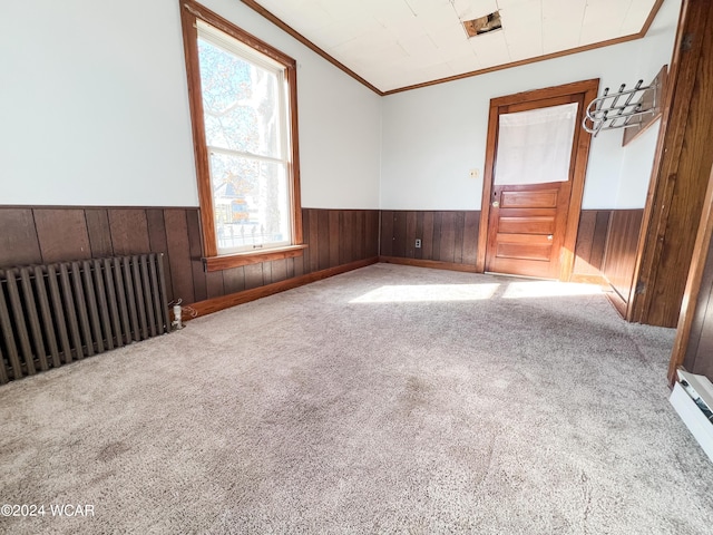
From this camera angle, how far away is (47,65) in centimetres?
156

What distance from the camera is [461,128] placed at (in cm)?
393

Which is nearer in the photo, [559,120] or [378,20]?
[378,20]

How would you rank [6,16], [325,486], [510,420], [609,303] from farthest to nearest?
[609,303] → [6,16] → [510,420] → [325,486]

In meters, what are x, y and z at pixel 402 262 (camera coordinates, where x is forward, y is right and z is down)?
(4.68, 0.75, -0.08)

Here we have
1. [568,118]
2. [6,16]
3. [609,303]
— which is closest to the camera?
[6,16]

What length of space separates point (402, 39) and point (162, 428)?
3752 mm

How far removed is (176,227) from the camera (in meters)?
2.20

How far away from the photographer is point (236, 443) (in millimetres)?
1078

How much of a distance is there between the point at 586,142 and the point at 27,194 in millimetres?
4779

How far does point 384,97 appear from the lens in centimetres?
444

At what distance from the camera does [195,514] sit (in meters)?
0.82

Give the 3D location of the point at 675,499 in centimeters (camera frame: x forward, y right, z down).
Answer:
(85, 94, 69)

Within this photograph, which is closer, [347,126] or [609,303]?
[609,303]

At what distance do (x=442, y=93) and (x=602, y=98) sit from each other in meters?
1.94

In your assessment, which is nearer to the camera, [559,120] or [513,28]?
[513,28]

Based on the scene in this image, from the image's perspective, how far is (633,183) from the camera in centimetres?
266

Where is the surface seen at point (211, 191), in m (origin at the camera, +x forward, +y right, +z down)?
(2.38, -1.20, -0.63)

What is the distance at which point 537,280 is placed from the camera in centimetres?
367

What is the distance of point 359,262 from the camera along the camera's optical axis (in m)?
4.40

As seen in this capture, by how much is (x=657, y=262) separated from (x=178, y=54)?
3.76 m

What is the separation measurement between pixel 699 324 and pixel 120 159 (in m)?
3.24

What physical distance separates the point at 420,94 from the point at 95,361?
4.61m
